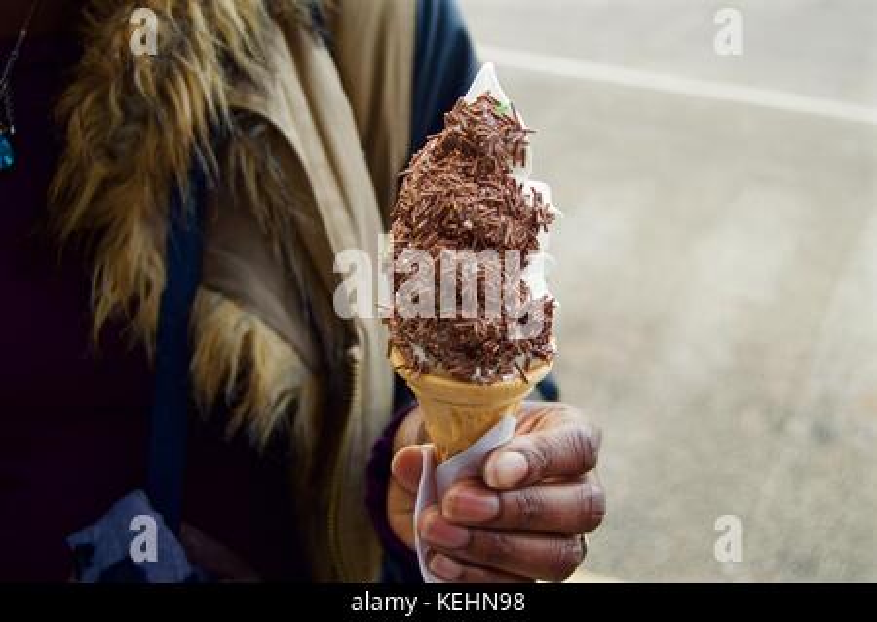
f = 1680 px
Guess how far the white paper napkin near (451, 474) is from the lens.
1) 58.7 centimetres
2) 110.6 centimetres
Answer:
1
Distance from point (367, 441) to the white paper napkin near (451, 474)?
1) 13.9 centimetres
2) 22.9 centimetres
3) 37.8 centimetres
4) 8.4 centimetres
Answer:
1
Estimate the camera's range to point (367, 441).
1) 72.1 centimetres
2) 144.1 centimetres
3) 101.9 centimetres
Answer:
1
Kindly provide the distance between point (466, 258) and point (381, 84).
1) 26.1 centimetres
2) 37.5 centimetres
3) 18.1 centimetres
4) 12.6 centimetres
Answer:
3
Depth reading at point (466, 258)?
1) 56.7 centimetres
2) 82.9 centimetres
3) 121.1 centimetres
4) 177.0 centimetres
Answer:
1
